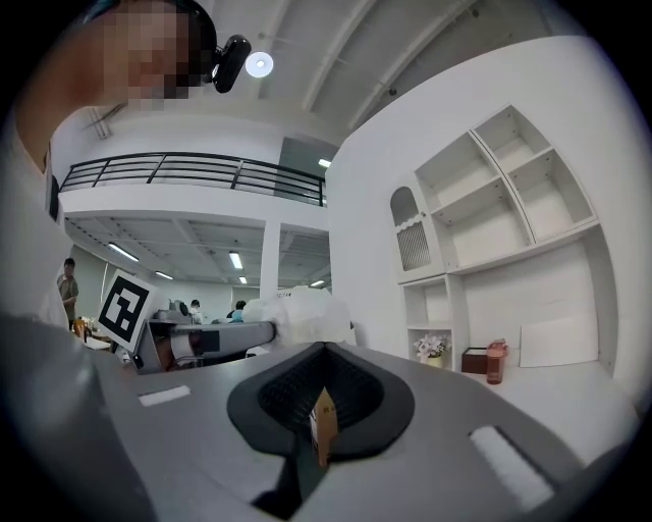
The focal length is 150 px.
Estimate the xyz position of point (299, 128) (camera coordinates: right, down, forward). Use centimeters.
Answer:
(-60.6, -294.3, 273.1)

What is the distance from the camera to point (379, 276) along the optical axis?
1.338 meters

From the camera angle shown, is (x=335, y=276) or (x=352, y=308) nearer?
(x=352, y=308)

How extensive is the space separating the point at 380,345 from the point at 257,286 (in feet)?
17.860

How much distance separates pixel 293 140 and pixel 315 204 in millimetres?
1986

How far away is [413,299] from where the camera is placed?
869 millimetres

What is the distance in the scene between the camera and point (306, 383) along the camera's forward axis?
83mm

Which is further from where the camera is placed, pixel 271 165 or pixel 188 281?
pixel 188 281

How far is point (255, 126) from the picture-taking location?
8.060 ft

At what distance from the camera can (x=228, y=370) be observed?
63 millimetres

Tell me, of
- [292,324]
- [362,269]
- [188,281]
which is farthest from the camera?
[188,281]

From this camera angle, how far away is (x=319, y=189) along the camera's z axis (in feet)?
9.245

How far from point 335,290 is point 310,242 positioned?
4.059 ft

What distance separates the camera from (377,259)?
1.377m

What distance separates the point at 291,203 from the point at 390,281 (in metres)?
1.838

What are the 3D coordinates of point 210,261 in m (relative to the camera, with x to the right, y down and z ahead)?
(-2.931, -0.036, 3.352)

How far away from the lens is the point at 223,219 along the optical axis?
1871 mm
